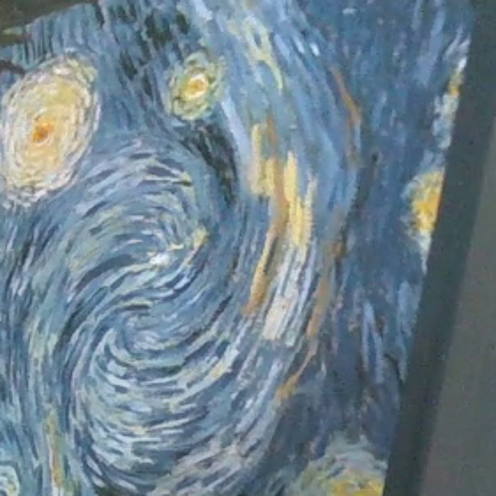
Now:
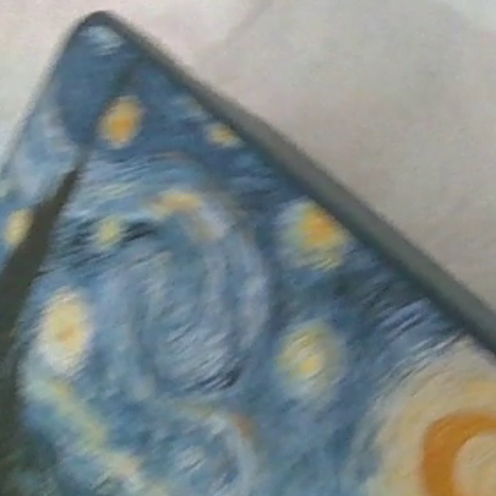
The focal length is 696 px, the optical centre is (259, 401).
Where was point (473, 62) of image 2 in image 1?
hidden
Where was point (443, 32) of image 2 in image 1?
hidden
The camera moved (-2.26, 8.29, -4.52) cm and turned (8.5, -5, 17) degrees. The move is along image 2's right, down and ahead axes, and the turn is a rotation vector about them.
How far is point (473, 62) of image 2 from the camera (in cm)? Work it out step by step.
Same point in image 1: hidden, so can't triangulate
Estimated depth ≈ 19.7 cm
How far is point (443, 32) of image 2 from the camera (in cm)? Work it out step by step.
Same point in image 1: hidden, so can't triangulate
Estimated depth ≈ 20.3 cm
